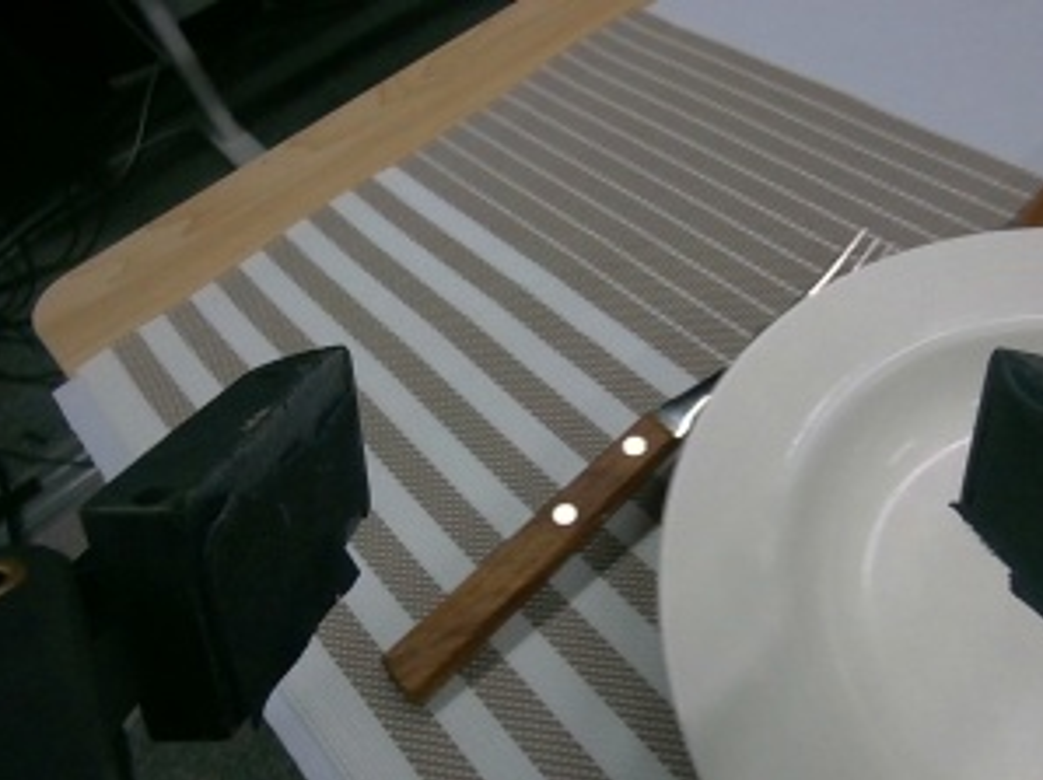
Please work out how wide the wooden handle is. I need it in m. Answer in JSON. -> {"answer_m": 0.015}
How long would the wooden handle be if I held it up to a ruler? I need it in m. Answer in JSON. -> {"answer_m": 0.097}
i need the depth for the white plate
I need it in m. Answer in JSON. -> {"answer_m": 0.173}
